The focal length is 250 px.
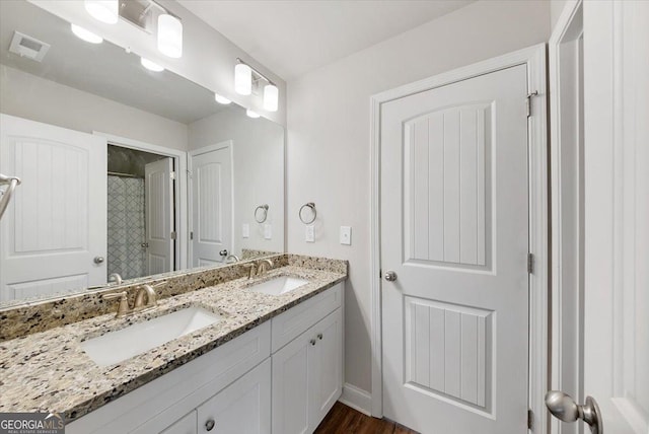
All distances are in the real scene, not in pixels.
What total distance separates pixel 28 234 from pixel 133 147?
51 cm

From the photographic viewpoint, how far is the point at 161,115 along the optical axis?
1301mm

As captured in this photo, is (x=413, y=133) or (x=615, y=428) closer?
(x=615, y=428)

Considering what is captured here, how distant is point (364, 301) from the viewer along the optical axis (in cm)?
166

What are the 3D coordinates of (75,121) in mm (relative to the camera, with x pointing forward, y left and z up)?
(1016, 1002, 386)

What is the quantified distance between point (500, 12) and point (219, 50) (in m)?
1.55

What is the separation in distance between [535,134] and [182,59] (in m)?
1.80

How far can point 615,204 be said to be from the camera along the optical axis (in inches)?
16.1

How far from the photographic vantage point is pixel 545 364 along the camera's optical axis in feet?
3.76

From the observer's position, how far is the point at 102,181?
1074 millimetres

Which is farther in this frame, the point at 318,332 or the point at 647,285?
the point at 318,332

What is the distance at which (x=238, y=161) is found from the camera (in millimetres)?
1705

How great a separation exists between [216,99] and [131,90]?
0.44 m

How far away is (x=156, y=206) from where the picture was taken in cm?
126

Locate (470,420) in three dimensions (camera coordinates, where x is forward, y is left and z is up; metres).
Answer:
(1.34, -0.77, -1.08)

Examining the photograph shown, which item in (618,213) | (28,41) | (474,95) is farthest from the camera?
(474,95)

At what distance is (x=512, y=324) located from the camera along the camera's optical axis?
4.03 ft

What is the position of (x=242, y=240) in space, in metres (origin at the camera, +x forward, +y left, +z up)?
(1.75, 0.57, -0.17)

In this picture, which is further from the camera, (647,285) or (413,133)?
(413,133)

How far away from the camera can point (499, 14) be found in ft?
4.13

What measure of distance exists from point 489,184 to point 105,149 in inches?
70.6

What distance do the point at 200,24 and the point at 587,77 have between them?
5.73 ft

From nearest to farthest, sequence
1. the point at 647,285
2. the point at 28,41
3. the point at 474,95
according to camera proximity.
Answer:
the point at 647,285 < the point at 28,41 < the point at 474,95
